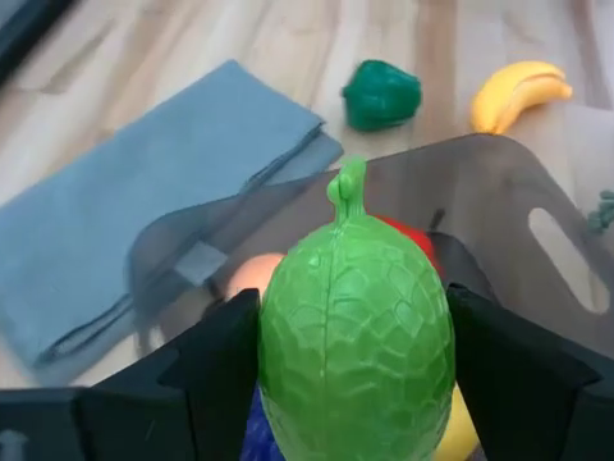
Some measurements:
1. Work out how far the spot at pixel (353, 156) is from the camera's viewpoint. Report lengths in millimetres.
~303 millimetres
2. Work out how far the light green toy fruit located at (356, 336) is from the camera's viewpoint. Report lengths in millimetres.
~77 millimetres
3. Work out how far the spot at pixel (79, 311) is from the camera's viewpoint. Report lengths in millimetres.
~223 millimetres
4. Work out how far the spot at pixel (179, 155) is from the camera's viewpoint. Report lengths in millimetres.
~287 millimetres
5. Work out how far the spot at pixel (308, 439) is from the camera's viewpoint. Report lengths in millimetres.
~81 millimetres
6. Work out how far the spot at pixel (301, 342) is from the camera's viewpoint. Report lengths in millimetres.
~81 millimetres
